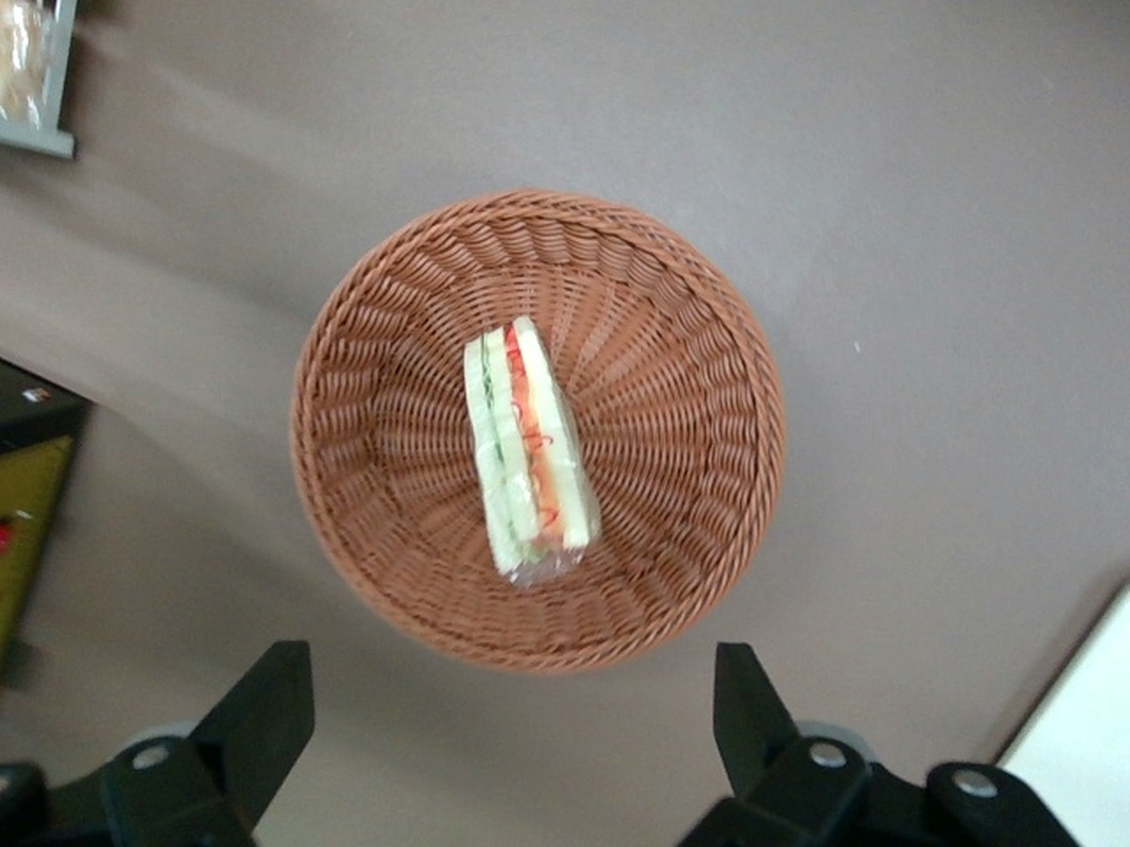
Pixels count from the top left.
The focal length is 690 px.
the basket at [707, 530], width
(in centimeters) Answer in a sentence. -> The span of the basket at [707, 530] from edge to edge is 29.0 centimeters.
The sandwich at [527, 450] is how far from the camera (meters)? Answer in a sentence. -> The z-distance from the camera to the sandwich at [527, 450] is 0.365 meters.
